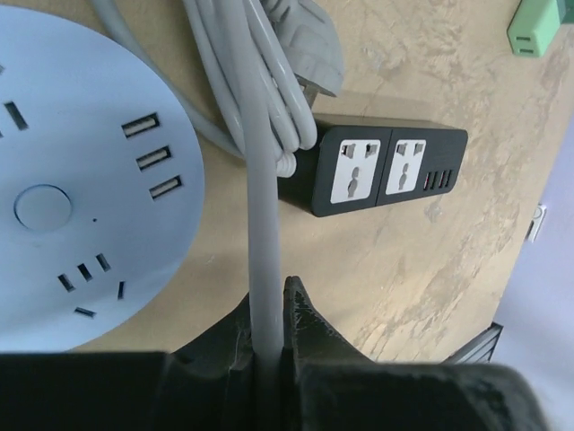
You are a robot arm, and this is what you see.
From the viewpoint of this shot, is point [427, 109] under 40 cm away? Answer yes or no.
yes

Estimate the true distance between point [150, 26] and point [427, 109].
The 3D distance between point [150, 26] and point [427, 109] comes to 21.2 cm.

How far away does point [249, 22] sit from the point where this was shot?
The camera sees point [249, 22] at a depth of 13.0 cm.

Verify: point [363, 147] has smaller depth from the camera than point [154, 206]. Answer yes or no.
no

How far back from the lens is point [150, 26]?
Along the camera's viewing axis, point [150, 26] is 14.6 cm out.

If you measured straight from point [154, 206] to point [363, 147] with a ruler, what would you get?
Point [154, 206] and point [363, 147] are 11.4 cm apart.

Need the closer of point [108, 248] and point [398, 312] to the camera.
In this photo, of point [108, 248] and point [398, 312], the one closer to the camera is point [108, 248].

